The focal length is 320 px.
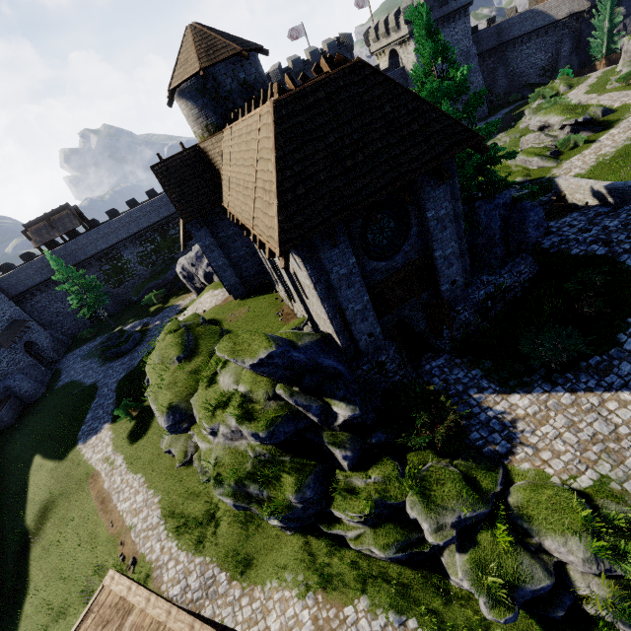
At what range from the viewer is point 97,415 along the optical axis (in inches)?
980

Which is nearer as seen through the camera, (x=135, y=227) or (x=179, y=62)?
(x=179, y=62)

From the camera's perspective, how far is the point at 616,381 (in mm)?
10227

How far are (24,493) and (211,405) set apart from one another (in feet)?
68.0

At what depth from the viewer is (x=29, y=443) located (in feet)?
85.3

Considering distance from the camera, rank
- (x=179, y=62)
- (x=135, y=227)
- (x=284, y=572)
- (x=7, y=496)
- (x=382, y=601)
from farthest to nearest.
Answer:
1. (x=135, y=227)
2. (x=7, y=496)
3. (x=179, y=62)
4. (x=284, y=572)
5. (x=382, y=601)

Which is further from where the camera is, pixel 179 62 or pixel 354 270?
pixel 179 62

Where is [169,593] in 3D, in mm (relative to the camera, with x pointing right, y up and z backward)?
(-5928, -11237, -12773)

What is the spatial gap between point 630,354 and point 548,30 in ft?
196

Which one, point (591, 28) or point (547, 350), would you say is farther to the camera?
point (591, 28)

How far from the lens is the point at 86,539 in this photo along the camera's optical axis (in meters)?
17.4

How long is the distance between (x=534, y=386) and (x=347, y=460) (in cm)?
701

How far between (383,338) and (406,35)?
51404 millimetres

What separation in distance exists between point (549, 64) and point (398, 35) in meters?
23.9

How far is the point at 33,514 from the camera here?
2053 centimetres

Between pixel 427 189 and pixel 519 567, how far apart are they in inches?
425

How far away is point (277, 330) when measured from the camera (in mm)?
16719

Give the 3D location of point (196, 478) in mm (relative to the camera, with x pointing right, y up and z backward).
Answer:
(-6149, -8445, -16328)

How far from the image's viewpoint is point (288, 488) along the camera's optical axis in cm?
1070

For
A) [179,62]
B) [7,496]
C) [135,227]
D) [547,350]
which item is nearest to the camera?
[547,350]

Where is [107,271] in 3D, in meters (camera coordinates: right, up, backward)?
(-28.64, 6.05, -43.53)

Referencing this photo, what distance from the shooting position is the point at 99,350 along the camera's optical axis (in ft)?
117

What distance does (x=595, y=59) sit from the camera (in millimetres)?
41750
